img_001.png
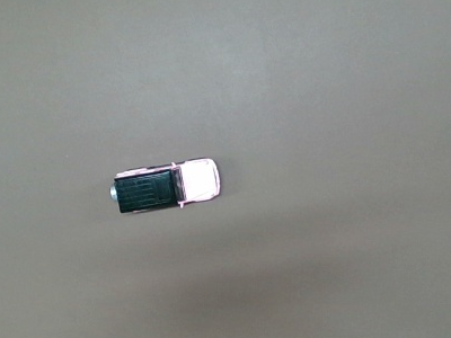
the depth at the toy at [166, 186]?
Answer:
20.9 inches
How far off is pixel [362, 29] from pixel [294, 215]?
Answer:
9.5 inches
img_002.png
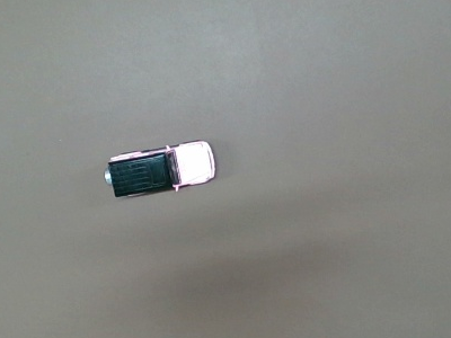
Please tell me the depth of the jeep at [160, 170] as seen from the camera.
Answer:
20.8 inches
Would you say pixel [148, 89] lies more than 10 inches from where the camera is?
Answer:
yes
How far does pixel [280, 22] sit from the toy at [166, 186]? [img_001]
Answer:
9.5 inches
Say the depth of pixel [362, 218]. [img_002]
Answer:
22.0 inches
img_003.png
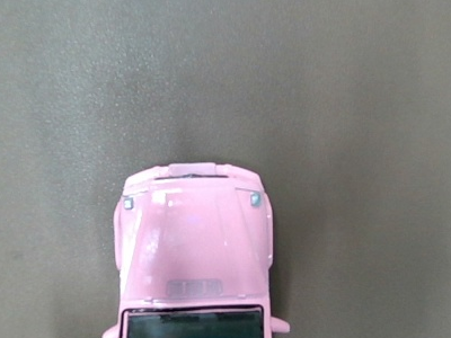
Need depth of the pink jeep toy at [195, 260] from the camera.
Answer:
4.8 inches
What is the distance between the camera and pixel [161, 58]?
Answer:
6.3 inches
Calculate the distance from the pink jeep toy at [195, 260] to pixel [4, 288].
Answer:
3.4 inches
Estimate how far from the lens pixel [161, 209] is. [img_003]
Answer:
4.8 inches
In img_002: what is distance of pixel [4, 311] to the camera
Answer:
22.8 inches
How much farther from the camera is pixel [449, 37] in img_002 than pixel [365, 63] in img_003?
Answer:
14.5 inches
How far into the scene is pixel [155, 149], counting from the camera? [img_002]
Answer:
21.4 inches
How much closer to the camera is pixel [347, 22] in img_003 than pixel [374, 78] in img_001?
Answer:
15.0 inches
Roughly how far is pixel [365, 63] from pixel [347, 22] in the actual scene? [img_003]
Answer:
0.6 inches
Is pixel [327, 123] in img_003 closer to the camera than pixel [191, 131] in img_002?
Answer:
yes
